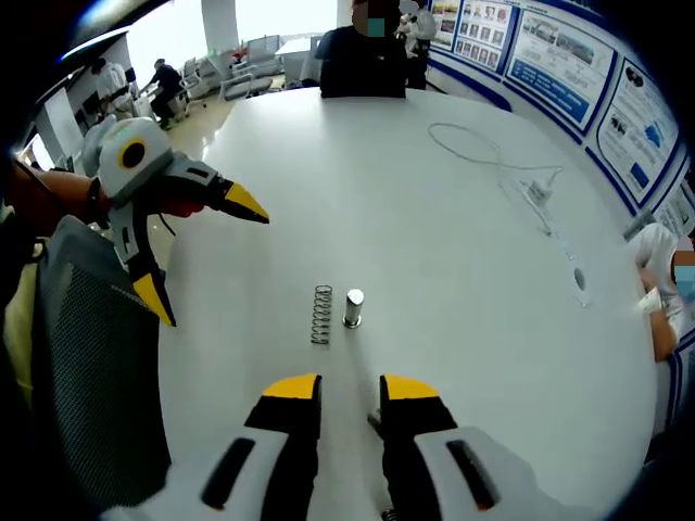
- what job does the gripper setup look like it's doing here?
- handling or assembling small parts
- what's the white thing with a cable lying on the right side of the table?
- a power strip
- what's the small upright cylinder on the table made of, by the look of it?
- shiny metal
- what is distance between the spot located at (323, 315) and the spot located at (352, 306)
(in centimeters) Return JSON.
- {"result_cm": 6}
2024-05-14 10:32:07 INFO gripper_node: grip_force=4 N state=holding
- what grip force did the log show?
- 4 N
